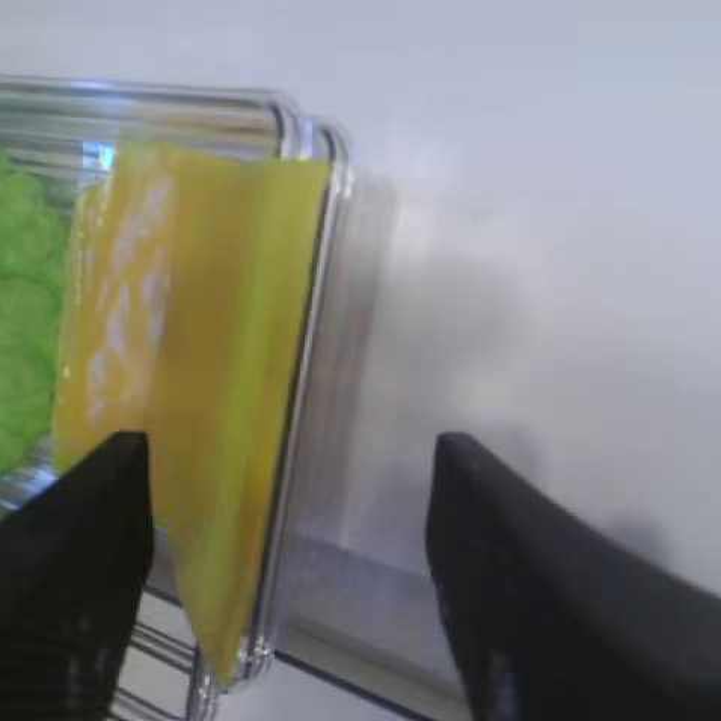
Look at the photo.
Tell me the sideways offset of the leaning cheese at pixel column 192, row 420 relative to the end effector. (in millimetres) 22 millimetres to the left
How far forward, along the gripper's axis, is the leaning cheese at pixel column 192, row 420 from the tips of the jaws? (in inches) 1.8 inches
